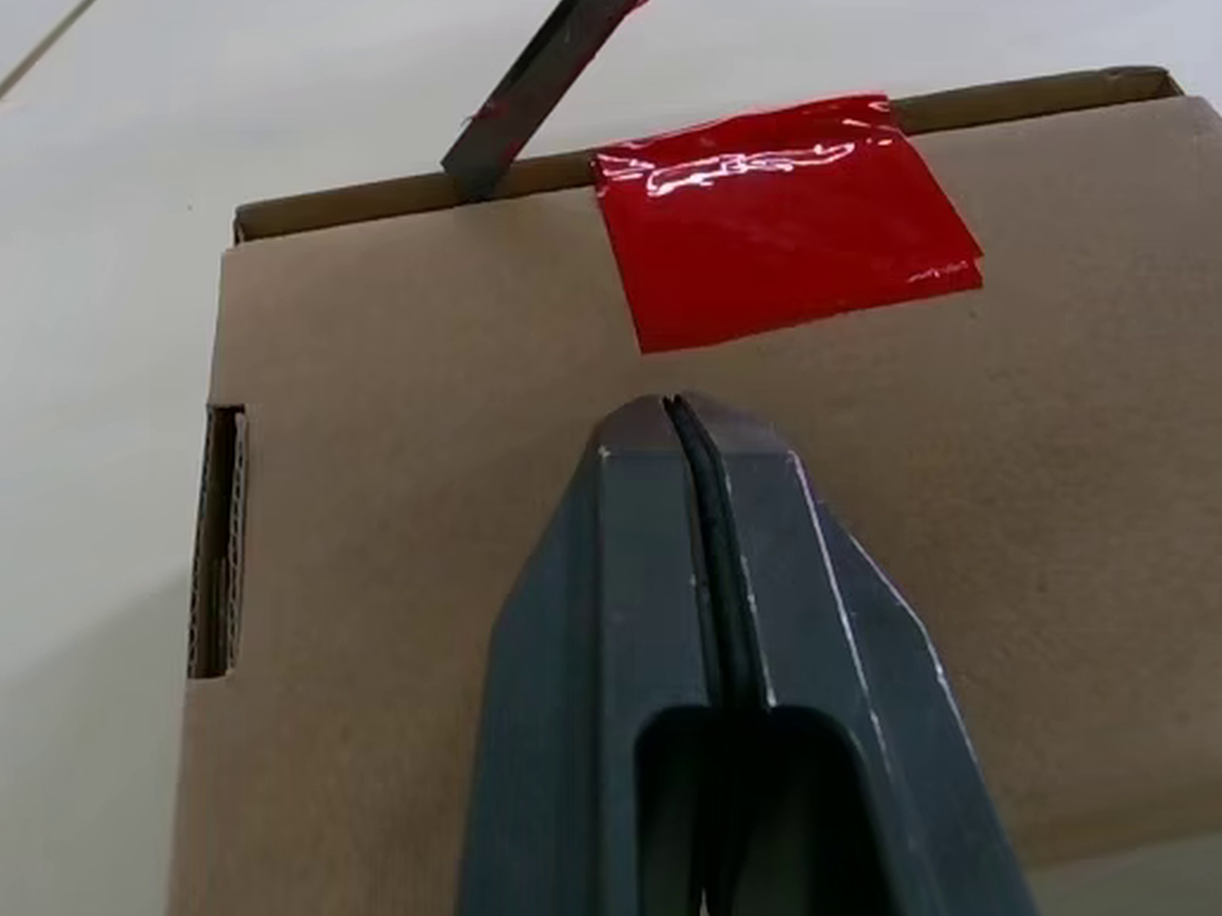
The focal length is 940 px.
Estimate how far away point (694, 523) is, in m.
0.069
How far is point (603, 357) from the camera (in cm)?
11.4
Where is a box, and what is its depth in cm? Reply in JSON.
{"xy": [1097, 459], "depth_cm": 10.3}
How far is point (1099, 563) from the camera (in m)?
0.096
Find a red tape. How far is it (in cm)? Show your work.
Location: (760, 221)
Edge pixels: (614, 253), (937, 184)
Size in the image = √((937 - 614)² + (253 - 184)²) = 330 px
True size ≈ 4.6 cm
Distance = focal length · true size / size in the image = 940 · 4.6 / 330 = 13.1 cm
